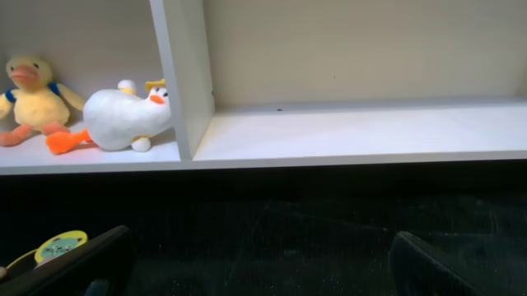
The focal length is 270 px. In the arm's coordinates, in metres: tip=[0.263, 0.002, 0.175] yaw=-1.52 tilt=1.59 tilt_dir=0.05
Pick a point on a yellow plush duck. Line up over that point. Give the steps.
Yellow plush duck: pixel (33, 98)
Going straight down, the gripper lands: below the picture
Offset right in the picture ≈ -0.332 m
Offset up in the picture ≈ 0.293 m
Picture right, in the arm's axes = (cos(yaw), sin(yaw)) = (cos(-1.52), sin(-1.52)) = (0.051, -0.999)
Picture up, in the arm's axes = (-sin(yaw), cos(yaw)) = (0.999, 0.051)
Move = offset right · picture right + offset up · picture up = -0.332 · (0.051, -0.999) + 0.293 · (0.999, 0.051) = (0.276, 0.347) m
Target = tip + move = (0.263, 0.002) + (0.276, 0.347) = (0.539, 0.349) m
Distance to move = √(0.276² + 0.347²) = 0.443 m
Lined up before the move (within 0.02 m)? 0.443 ≥ 0.02, so no
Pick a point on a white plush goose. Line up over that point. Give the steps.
White plush goose: pixel (123, 119)
Going straight down, the gripper lands: below the picture
Offset right in the picture ≈ -0.168 m
Offset up in the picture ≈ 0.221 m
Picture right, in the arm's axes = (cos(yaw), sin(yaw)) = (cos(-1.52), sin(-1.52)) = (0.051, -0.999)
Picture up, in the arm's axes = (-sin(yaw), cos(yaw)) = (0.999, 0.051)
Move = offset right · picture right + offset up · picture up = -0.168 · (0.051, -0.999) + 0.221 · (0.999, 0.051) = (0.212, 0.179) m
Target = tip + move = (0.263, 0.002) + (0.212, 0.179) = (0.475, 0.181) m
Distance to move = √(0.212² + 0.179²) = 0.277 m
Lined up before the move (within 0.02 m)? 0.277 ≥ 0.02, so no
